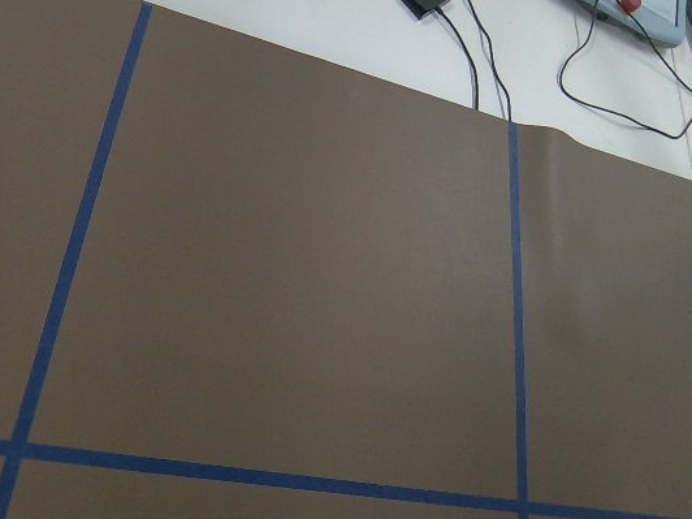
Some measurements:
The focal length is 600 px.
The camera is separated from the point at (386,367) by 52.3 cm.
The distance from the point at (565,34) to the point at (487,190) is 44.7 cm.
From the viewpoint of this photo, the point at (147,46) is 53.9 cm away.
